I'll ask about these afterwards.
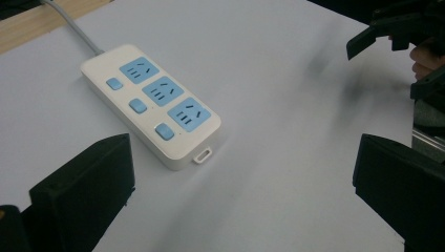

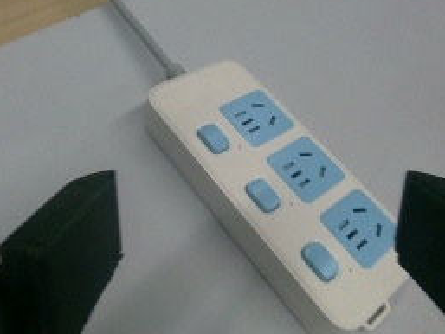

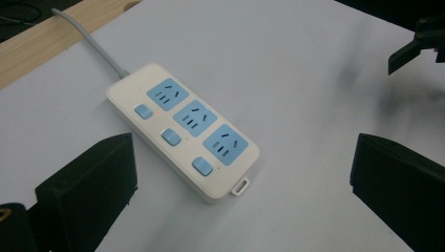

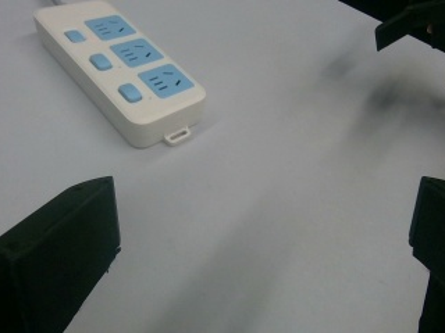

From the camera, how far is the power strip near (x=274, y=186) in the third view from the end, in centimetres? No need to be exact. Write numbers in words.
Twenty centimetres
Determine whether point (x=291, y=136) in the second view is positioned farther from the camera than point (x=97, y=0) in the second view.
Nope
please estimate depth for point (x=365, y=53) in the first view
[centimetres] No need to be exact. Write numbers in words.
Forty centimetres
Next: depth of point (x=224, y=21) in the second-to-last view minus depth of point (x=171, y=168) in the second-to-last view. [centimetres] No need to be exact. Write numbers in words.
Fourteen centimetres
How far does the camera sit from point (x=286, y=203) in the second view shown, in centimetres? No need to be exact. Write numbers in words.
Nineteen centimetres
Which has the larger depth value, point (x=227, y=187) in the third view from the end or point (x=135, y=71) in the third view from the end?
Point (x=135, y=71) in the third view from the end
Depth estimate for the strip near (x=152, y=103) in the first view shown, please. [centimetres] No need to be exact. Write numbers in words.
Twenty-four centimetres
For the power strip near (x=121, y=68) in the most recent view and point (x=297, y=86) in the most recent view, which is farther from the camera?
Point (x=297, y=86) in the most recent view
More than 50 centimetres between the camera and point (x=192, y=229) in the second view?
Nope
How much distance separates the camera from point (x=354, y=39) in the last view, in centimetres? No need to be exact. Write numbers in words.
Forty-two centimetres
